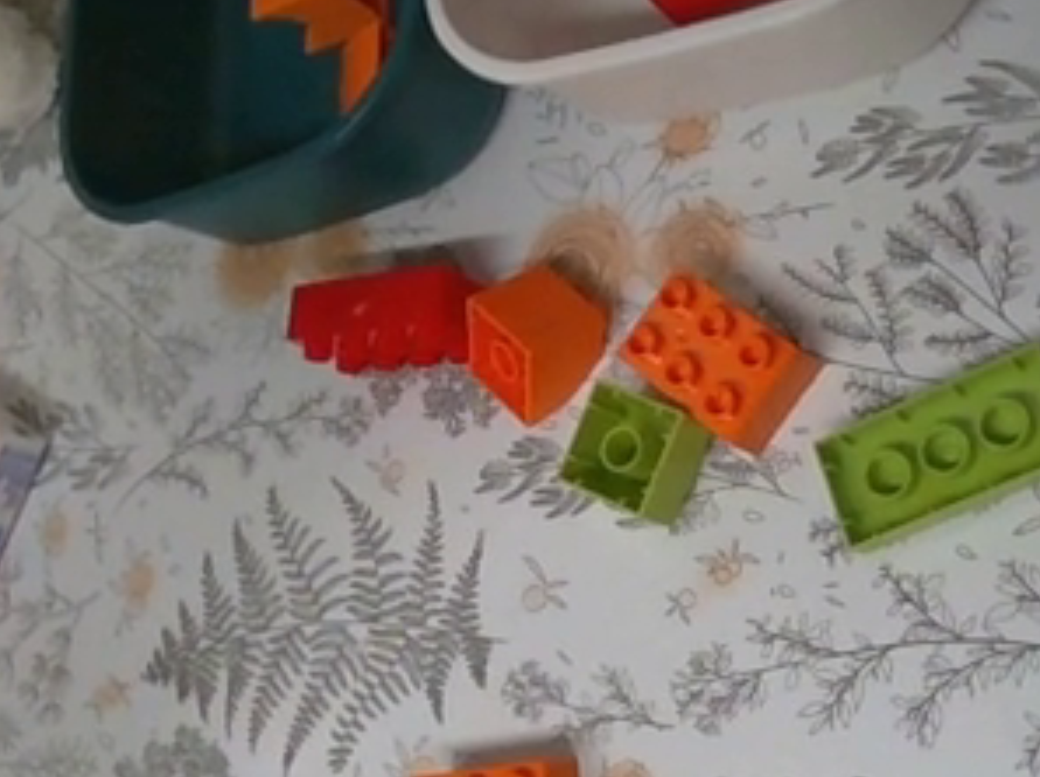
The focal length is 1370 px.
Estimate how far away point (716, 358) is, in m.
0.379
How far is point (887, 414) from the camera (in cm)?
35.5
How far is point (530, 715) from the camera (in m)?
0.412
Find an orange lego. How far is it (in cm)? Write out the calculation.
Location: (712, 355)
Opposite edges: (644, 313), (789, 412)
Apparent span = √((789 − 644)² + (412 − 313)²) = 176 px
Physical span ≈ 5.1 cm
Depth = focal length × physical span / apparent span = 1370 × 5.1 / 176 = 39.7 cm
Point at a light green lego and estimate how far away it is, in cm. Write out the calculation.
Location: (985, 432)
Opposite edges: (922, 392), (972, 504)
Apparent span = √((972 − 922)² + (504 − 392)²) = 123 px
Physical span ≈ 3.2 cm
Depth = focal length × physical span / apparent span = 1370 × 3.2 / 123 = 35.6 cm
